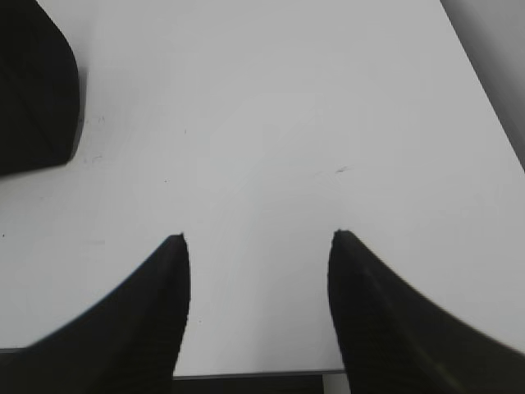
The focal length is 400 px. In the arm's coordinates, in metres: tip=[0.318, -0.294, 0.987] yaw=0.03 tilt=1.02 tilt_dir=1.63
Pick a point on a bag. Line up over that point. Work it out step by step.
Bag: pixel (33, 90)
Spot straight below the gripper: (269, 378)
Error right in the picture ≈ -0.201 m
Error up in the picture ≈ 0.223 m
Picture right, in the arm's axes = (cos(yaw), sin(yaw)) = (cos(0.03), sin(0.03)) = (1.000, 0.030)
Picture up, in the arm's axes = (-sin(yaw), cos(yaw)) = (-0.030, 1.000)
Move = error right × picture right + error up × picture up = -0.201 × (1.000, 0.030) + 0.223 × (-0.030, 1.000) = (-0.208, 0.217) m
New position = tip + move = (0.318, -0.294) + (-0.208, 0.217) = (0.110, -0.077) m
Length of the move = √((-0.208)² + 0.217²) = 0.301 m
Already lined up (within 0.02 m)? 0.301 ≥ 0.02, so no
